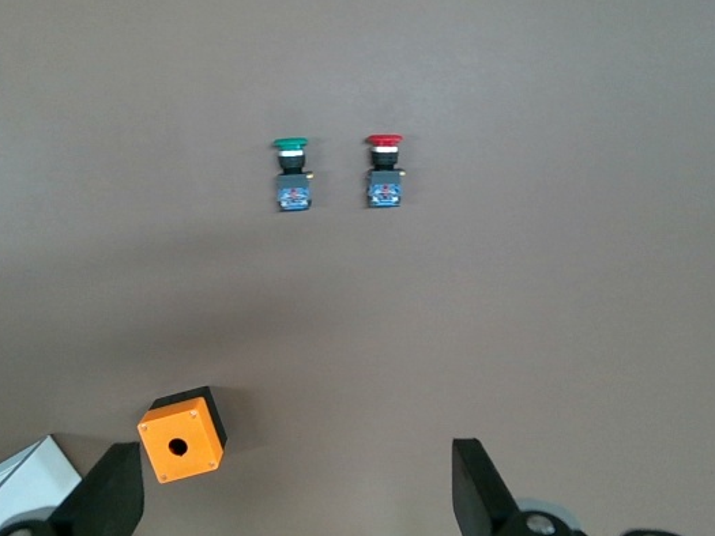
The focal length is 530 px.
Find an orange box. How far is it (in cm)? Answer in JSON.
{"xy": [183, 433], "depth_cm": 59.7}
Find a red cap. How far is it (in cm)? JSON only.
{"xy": [382, 139], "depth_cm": 57.1}
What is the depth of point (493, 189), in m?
0.602
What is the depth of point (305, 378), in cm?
64.9
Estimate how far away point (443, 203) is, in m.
0.606
